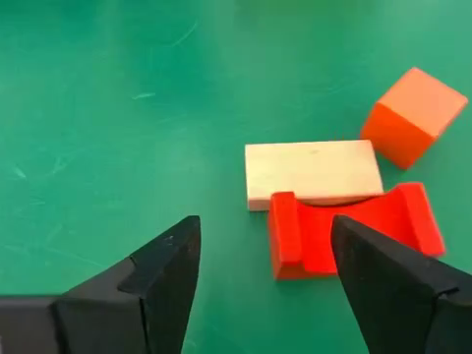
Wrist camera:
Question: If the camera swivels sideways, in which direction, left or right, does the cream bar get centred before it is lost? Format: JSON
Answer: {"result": "right"}

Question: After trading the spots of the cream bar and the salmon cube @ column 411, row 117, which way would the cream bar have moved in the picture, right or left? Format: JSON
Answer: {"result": "right"}

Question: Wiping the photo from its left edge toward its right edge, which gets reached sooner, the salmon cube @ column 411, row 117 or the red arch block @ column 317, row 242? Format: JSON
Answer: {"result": "the red arch block"}

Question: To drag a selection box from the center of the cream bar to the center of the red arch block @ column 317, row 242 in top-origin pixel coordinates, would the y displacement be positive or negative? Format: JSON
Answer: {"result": "positive"}

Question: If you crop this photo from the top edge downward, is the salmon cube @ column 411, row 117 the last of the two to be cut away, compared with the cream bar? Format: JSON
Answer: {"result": "no"}

